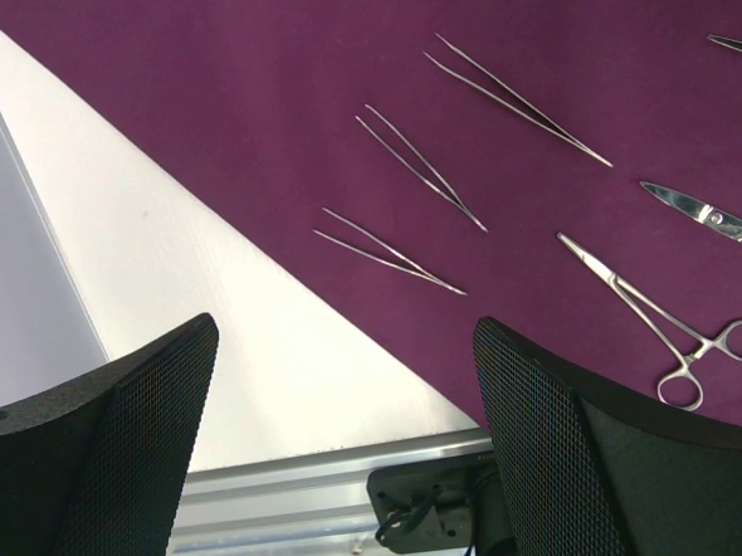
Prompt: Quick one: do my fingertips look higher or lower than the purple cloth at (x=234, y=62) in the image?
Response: lower

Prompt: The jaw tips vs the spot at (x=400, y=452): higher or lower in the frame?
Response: higher

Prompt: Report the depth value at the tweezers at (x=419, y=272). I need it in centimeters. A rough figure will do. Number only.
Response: 31

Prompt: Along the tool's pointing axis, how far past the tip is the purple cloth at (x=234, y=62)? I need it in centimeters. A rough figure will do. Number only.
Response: 19

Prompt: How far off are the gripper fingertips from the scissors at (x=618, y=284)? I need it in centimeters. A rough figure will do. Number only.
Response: 21

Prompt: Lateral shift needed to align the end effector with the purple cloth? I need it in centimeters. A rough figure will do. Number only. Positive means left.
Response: 7

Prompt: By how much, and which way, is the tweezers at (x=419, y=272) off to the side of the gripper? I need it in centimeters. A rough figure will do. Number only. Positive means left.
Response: -4

